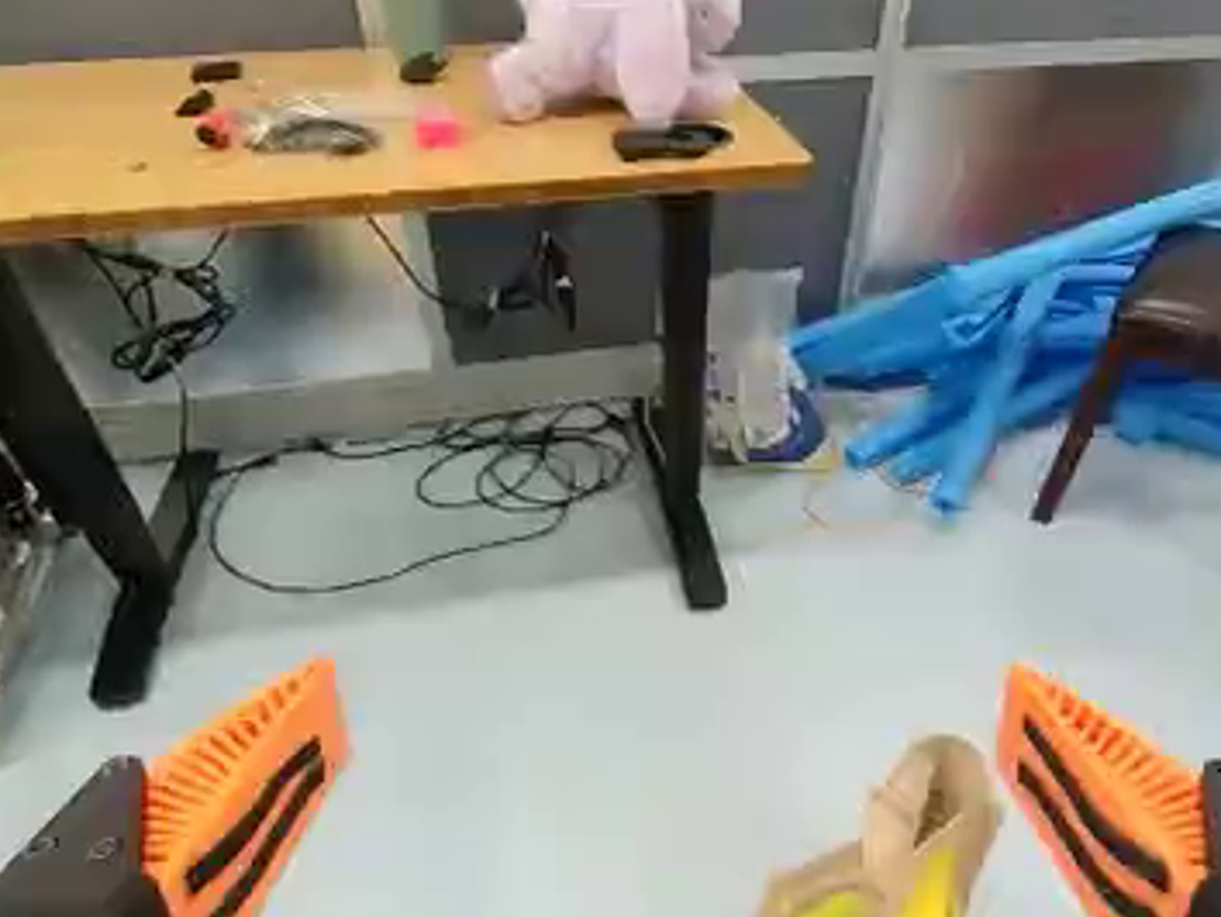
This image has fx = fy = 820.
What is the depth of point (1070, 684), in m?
1.222
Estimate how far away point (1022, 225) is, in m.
1.704
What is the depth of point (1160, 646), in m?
1.280
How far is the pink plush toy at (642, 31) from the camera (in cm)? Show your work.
Actual size: about 23.5 cm
Edge pixels: (522, 31), (736, 31)
Size in the image = 736 - 522 = 214 px
Depth = focal length * actual size / size in the image = 820 * 23.5 / 214 = 90.0 cm
